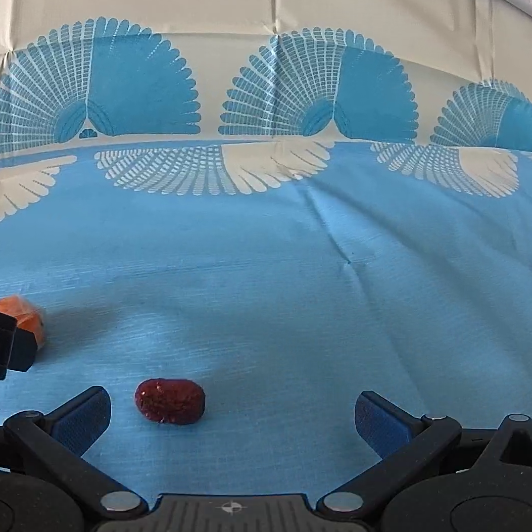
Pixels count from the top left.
Question: will need to grip the wrinkled red date, how wide is it
Answer: About 1.9 cm.

Question: What is the longest dimension of the wrinkled red date?
Answer: About 3.1 cm.

Question: What's the z-distance of the wrinkled red date from the camera?
Answer: About 15.6 cm.

Question: How far is the wrinkled red date seen at (164,401) away from the light blue sheet seen at (299,296)?
Answer: About 10.7 cm.

